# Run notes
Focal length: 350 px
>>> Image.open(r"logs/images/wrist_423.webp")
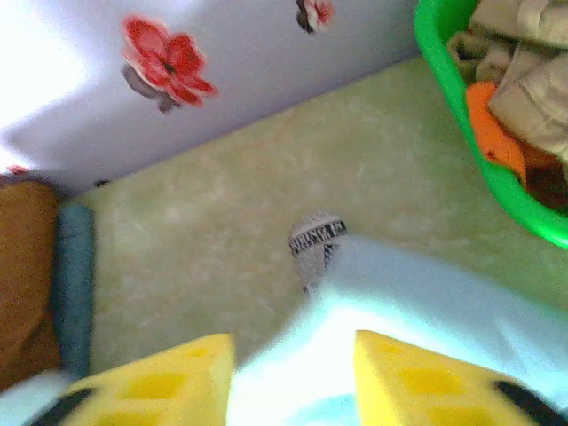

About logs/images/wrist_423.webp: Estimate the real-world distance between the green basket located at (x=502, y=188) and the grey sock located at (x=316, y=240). 153 millimetres
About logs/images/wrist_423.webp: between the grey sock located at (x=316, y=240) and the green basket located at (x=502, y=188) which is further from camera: The grey sock
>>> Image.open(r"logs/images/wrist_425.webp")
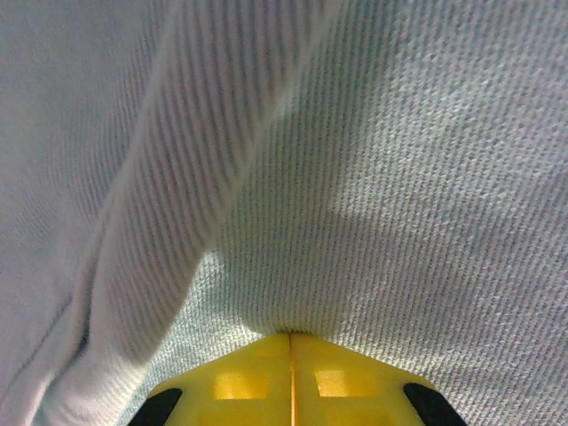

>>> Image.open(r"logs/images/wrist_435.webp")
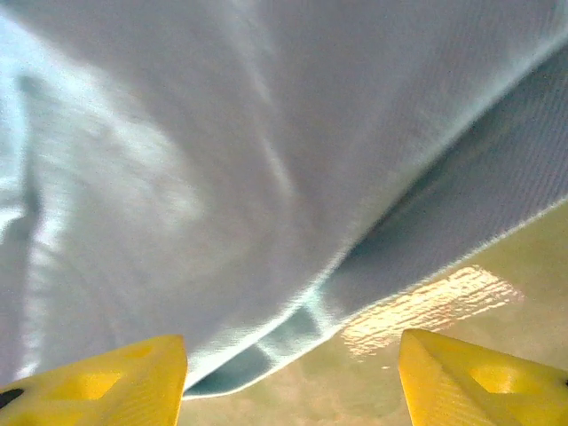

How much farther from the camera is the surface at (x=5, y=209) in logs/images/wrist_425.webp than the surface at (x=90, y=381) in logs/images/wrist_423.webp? 38 millimetres
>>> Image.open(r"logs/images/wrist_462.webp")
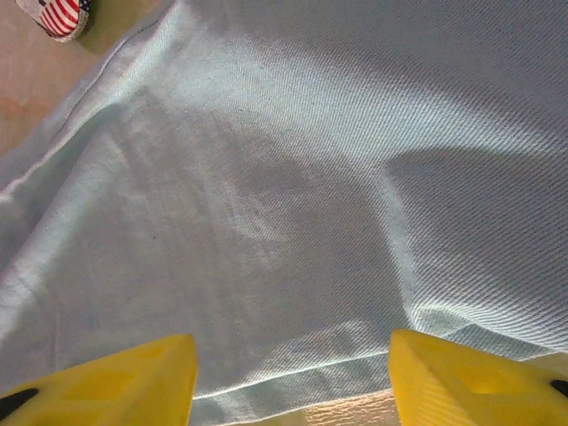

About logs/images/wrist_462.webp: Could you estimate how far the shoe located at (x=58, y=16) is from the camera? 237 millimetres
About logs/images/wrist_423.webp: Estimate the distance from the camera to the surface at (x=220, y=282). 374 millimetres
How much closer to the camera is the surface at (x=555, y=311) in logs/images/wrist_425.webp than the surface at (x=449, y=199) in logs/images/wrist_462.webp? 68 millimetres
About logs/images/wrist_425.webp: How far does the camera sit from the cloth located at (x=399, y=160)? 69 millimetres
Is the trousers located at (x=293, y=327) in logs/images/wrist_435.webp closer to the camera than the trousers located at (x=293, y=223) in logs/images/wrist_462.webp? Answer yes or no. Yes
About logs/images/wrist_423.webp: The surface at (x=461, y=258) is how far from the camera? 303 millimetres
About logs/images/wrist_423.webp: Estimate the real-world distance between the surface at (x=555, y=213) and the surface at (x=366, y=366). 198 millimetres
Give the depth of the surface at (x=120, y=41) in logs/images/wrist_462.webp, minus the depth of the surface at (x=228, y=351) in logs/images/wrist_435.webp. 62 millimetres
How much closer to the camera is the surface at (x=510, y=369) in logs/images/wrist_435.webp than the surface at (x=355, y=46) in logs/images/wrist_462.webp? 83 millimetres
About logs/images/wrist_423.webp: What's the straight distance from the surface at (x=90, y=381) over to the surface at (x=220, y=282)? 312 millimetres
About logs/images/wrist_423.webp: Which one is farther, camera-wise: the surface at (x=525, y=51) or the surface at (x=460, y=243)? The surface at (x=460, y=243)
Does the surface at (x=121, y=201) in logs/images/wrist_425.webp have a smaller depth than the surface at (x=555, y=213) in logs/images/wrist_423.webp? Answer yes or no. Yes
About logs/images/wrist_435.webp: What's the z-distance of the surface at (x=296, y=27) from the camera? 117 millimetres
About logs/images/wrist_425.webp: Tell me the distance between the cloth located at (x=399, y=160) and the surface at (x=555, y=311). 45 millimetres
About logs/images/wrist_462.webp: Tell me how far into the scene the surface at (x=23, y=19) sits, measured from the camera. 303 millimetres
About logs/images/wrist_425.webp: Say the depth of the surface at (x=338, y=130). 69 millimetres
